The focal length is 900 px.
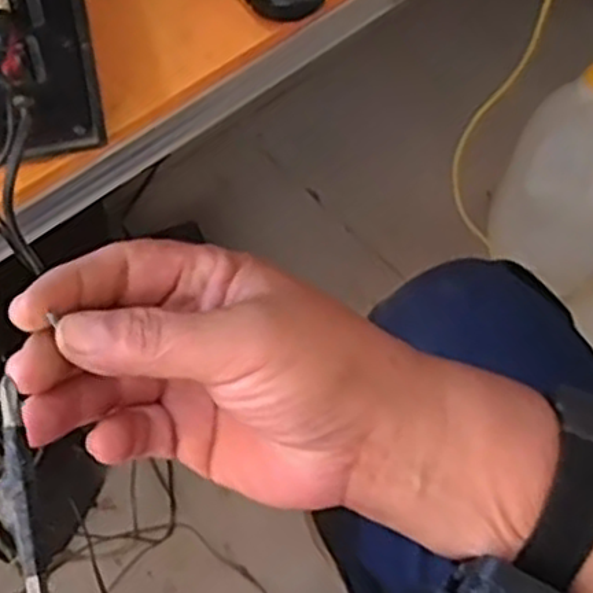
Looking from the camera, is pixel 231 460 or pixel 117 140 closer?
pixel 231 460

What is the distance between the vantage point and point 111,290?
0.305 meters

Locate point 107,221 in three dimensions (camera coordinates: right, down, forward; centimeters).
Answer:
(-22.6, -8.9, 105.5)

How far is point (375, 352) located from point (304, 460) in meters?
0.045

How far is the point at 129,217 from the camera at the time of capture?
106.3cm

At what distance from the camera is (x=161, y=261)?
31.3cm

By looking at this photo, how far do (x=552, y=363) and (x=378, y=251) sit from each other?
618 mm

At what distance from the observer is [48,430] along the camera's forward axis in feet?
0.947

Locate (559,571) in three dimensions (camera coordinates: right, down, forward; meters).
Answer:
(0.086, 0.091, 0.304)

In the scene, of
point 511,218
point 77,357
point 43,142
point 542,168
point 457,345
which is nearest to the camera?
point 77,357

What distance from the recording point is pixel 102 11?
506 millimetres

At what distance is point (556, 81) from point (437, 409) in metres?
1.053

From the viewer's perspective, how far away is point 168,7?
0.511 metres

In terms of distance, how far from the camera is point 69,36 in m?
0.384

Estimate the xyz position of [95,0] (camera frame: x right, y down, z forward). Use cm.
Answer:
(-11.7, -17.1, 51.1)

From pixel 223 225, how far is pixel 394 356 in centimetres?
80.0

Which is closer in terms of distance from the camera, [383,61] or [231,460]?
[231,460]

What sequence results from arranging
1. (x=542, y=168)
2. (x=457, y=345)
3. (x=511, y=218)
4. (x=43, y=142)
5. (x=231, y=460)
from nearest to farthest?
1. (x=231, y=460)
2. (x=43, y=142)
3. (x=457, y=345)
4. (x=542, y=168)
5. (x=511, y=218)

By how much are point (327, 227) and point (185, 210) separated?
0.172 metres

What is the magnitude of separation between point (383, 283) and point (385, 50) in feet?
0.904

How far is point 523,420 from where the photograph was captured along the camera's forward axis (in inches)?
12.24

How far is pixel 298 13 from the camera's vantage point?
1.637ft

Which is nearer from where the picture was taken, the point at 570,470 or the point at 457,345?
the point at 570,470
